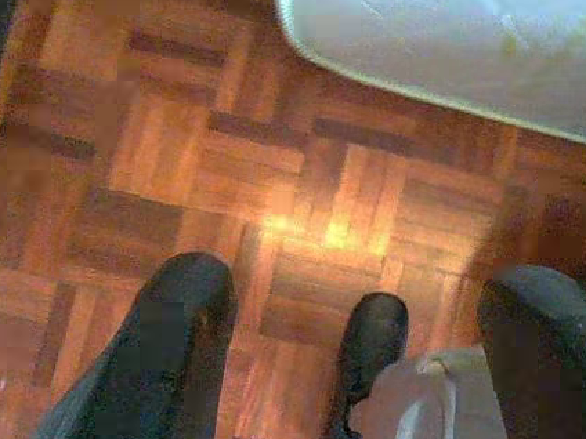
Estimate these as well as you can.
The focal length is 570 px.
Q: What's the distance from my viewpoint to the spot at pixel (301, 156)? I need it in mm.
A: About 673 millimeters
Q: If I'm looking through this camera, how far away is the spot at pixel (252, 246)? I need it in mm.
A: About 668 millimeters
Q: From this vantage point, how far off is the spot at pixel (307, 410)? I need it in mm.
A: About 640 millimeters
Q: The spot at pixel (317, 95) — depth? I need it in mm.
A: About 676 millimeters
